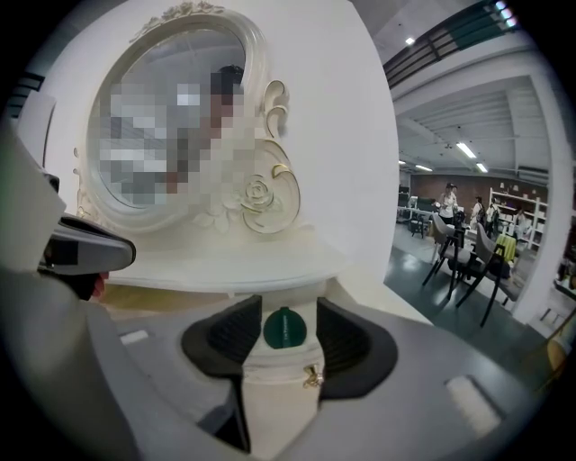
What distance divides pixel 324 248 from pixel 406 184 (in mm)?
5380

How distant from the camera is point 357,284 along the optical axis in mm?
169

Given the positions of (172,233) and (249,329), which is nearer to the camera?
(249,329)

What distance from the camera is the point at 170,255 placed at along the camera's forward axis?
225 millimetres

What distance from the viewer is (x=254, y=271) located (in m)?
0.176

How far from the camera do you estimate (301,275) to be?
6.44 inches

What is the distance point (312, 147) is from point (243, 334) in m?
0.297

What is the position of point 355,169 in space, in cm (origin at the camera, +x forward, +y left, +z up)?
(28.6, -15.9, 14.5)

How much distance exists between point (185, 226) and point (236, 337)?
252 mm

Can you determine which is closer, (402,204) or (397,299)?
(397,299)

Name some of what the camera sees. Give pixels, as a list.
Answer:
- open drawer (271, 401)
- round dark green compact (283, 330)

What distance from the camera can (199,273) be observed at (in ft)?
0.551

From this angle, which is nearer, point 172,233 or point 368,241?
point 172,233

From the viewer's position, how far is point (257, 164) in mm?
229

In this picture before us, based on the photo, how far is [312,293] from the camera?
0.659ft

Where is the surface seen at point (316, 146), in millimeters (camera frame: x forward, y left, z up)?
(243, -55, 170)

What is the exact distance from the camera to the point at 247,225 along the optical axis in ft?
0.826

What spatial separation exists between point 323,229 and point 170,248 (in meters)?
0.336
